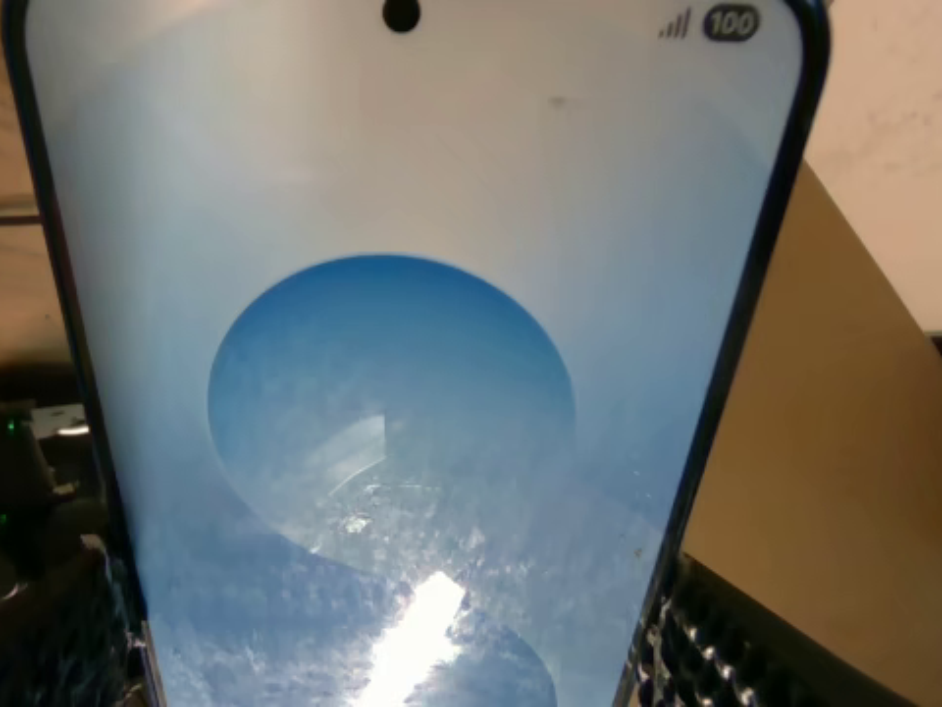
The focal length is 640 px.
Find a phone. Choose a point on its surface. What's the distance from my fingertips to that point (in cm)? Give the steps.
Where the fingertips would meet: pixel (389, 580), depth ≈ 9.5 cm
Phone: pixel (415, 209), depth ≈ 6.6 cm
Forward = object depth - fingertip depth = 6.6 - 9.5 = -2.9 cm
Right of the fingertips ≈ 0.3 cm
Down from the fingertips ≈ -4.9 cm
Distance = √(forward² + right² + down²) = √((-2.9)² + 0.3² + (-4.9)²) = 5.7 cm
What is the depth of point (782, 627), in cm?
7.0
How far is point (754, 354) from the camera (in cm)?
81.1
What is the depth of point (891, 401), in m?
0.764
